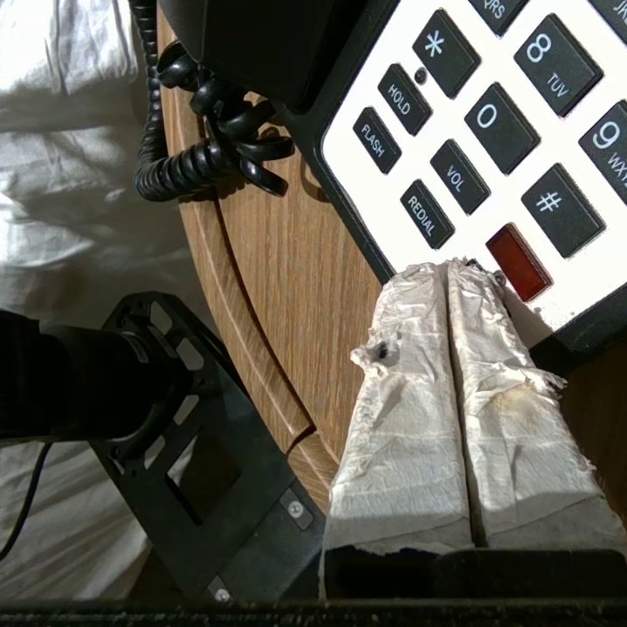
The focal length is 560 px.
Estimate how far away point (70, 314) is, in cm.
50.9
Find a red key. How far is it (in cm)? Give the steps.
Location: (519, 260)
Endpoints: (497, 232), (539, 294)
Span in pixels = √((539 − 497)² + (294 − 232)²) = 75 px
Actual span ≈ 1.6 cm
Depth = focal length × actual span / span in pixels = 560 × 1.6 / 75 = 11.9 cm
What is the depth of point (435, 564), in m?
0.064
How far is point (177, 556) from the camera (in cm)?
42.2
